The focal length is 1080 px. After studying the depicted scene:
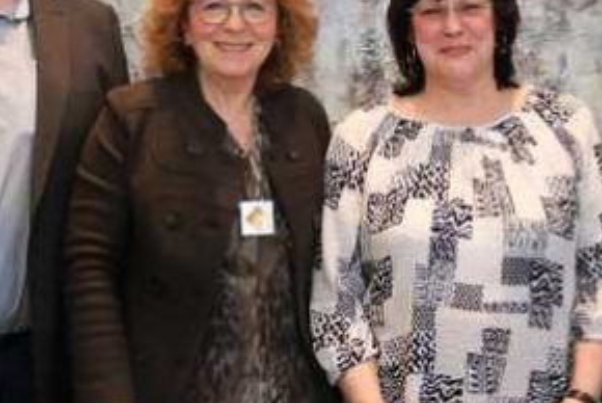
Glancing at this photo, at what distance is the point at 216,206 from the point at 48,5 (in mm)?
528

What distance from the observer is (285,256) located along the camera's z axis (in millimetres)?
1838

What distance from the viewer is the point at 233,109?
6.24 feet

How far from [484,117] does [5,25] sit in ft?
2.85

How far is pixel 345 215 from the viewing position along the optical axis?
5.91ft

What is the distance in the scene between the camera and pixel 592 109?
2.27 m

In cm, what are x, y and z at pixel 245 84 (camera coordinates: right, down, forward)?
(-9, -20, 191)

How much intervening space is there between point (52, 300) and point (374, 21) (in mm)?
889

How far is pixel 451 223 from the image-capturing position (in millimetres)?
1746

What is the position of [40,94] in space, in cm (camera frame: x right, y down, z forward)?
(-45, -19, 192)

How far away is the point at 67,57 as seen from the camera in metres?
1.97

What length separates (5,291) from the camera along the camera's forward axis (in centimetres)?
195

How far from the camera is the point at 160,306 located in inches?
71.8

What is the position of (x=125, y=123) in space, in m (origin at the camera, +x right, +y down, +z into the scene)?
(-0.30, -0.13, 1.87)

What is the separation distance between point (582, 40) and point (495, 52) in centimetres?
48

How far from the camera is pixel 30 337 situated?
198cm

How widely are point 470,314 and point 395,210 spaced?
0.68 feet

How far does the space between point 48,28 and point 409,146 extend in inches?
27.3
